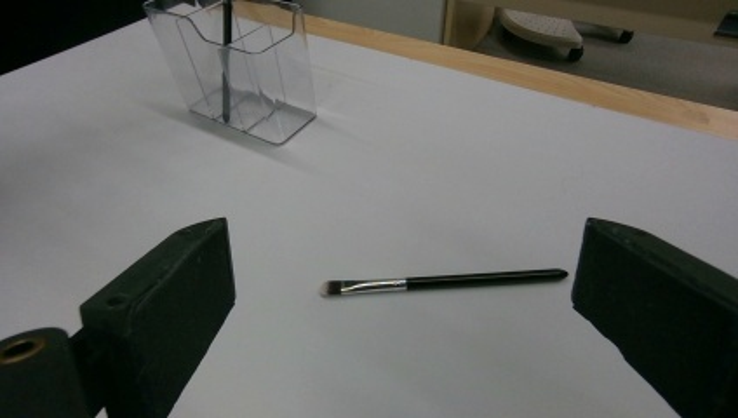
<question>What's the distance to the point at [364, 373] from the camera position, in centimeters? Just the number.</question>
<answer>20.1</answer>
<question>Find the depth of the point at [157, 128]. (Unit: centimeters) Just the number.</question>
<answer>36.4</answer>
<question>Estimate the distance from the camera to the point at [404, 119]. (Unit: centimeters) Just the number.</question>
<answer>36.2</answer>
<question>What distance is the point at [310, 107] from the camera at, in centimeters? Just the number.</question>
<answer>35.3</answer>
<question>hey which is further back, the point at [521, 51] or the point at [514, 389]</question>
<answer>point at [521, 51]</answer>
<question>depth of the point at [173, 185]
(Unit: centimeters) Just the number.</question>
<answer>30.8</answer>
